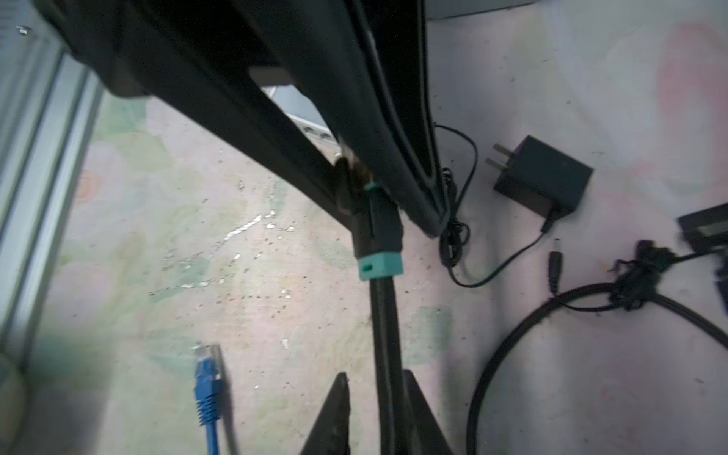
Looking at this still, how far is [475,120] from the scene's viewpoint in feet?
0.703

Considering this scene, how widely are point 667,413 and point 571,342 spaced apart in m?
0.068

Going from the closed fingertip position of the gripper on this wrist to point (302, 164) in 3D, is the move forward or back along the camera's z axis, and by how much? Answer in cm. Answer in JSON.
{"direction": "back", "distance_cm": 3.0}

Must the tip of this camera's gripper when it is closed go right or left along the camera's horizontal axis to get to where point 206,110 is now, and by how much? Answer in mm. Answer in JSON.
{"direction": "left", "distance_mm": 36}

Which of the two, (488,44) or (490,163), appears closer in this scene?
(490,163)

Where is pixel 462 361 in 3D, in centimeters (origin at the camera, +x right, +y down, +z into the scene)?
(6.2, 7.8, 17.4)

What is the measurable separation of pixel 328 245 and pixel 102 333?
173 millimetres

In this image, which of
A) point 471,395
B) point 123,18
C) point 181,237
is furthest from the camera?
point 181,237

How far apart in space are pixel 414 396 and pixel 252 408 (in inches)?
5.69

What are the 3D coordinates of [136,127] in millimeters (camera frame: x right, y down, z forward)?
(-203, -90, 222)

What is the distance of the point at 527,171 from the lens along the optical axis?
17.6 centimetres

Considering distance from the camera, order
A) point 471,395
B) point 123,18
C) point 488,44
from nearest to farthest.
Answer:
point 123,18, point 471,395, point 488,44

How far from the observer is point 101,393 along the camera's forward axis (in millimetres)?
176

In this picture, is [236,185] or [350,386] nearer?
[350,386]

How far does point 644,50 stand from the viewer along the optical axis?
0.225 metres

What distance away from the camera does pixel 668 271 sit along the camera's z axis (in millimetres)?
183

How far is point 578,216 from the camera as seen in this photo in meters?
0.194

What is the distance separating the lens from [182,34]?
0.049m

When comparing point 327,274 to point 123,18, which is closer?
point 123,18

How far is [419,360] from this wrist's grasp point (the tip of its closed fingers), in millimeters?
91

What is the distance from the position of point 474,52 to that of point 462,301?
206 mm

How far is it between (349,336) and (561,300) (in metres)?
0.150

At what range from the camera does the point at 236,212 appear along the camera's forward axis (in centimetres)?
20.2

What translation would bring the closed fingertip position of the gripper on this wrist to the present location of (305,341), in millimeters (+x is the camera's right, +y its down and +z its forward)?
(-45, 17, 85)

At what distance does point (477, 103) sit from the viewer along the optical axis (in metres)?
0.218

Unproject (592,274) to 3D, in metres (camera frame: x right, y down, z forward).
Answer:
(0.160, 0.024, 0.184)

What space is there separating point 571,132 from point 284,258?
249 mm
